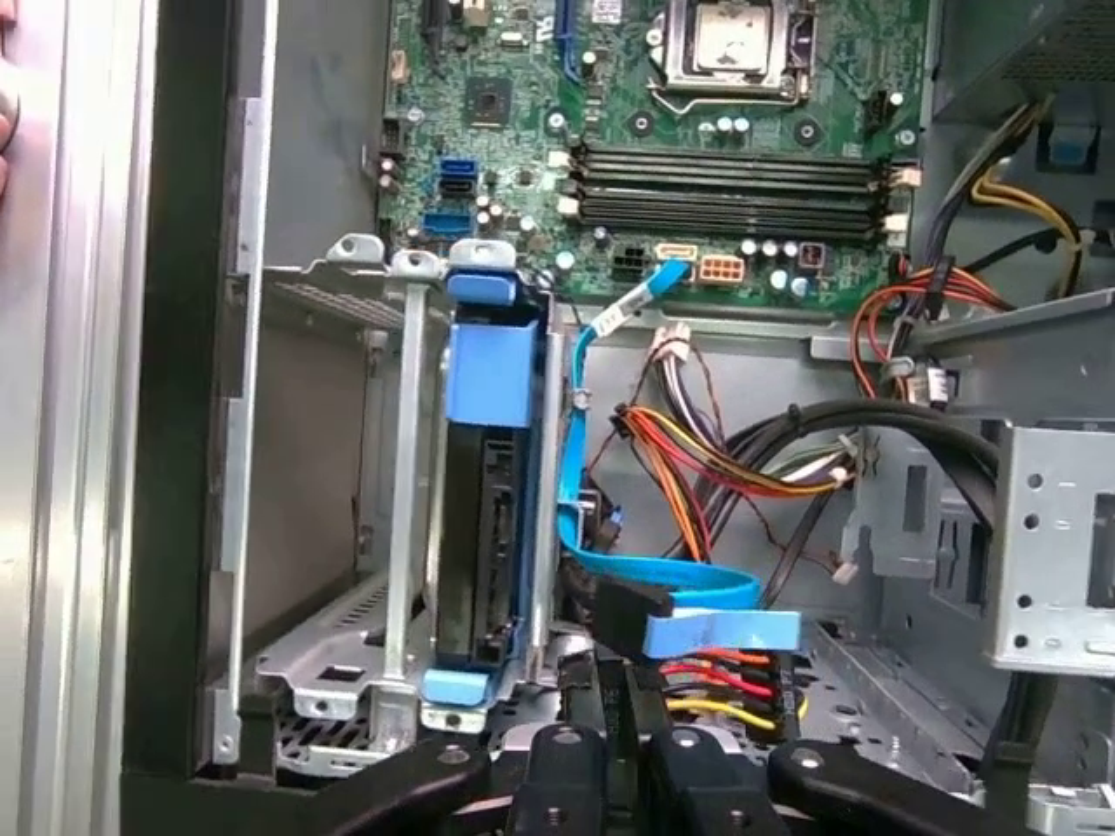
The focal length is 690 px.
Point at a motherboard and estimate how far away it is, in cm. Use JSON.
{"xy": [734, 138], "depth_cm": 31.6}
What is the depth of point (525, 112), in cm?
32.3
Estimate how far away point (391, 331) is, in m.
0.342
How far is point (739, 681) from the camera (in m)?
0.171
